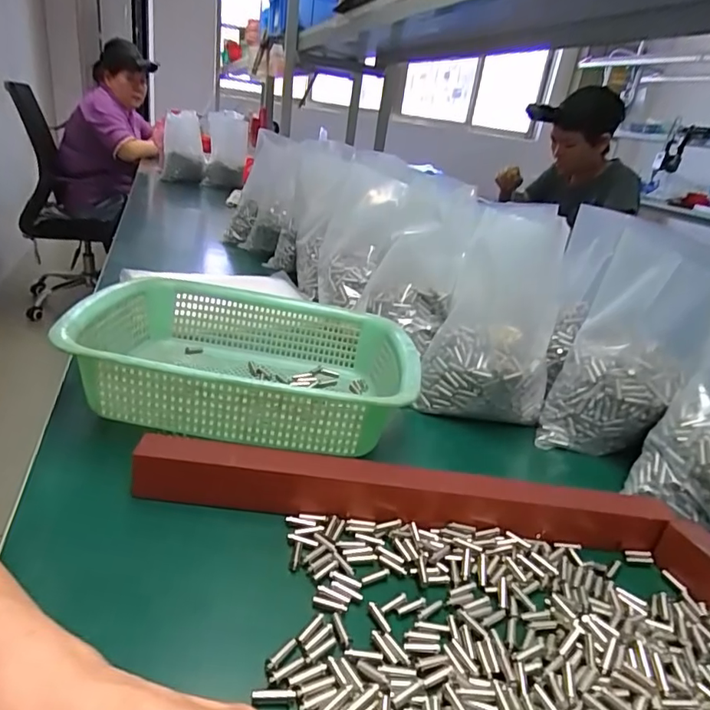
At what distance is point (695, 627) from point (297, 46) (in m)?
1.605

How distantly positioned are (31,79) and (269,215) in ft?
6.678

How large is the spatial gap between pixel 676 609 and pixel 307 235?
71.0cm

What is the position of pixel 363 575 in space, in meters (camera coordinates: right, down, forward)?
(0.006, 0.145, 0.332)

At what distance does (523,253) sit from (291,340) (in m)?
0.270

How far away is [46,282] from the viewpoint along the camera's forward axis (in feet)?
8.297

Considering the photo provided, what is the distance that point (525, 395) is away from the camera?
52.2 centimetres

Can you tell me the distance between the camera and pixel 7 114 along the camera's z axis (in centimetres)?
193.2

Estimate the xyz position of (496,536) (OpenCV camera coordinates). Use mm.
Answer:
(105, 134, 375)

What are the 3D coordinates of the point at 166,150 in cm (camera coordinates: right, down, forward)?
(-62.6, -68.0, 168.3)

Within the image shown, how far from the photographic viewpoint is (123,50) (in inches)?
81.95

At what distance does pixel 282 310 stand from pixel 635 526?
0.394 metres

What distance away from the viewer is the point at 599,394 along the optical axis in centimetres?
49.4

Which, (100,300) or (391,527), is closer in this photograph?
(391,527)

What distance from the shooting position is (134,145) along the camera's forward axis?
2095 mm

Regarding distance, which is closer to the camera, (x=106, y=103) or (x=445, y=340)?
(x=445, y=340)

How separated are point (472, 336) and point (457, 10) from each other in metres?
0.500

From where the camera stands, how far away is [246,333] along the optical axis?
23.18 inches

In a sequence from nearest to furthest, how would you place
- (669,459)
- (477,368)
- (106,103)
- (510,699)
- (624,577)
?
(510,699) → (624,577) → (669,459) → (477,368) → (106,103)

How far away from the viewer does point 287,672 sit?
26.0cm

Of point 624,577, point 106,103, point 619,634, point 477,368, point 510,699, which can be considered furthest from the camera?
point 106,103

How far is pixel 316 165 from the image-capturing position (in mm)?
948
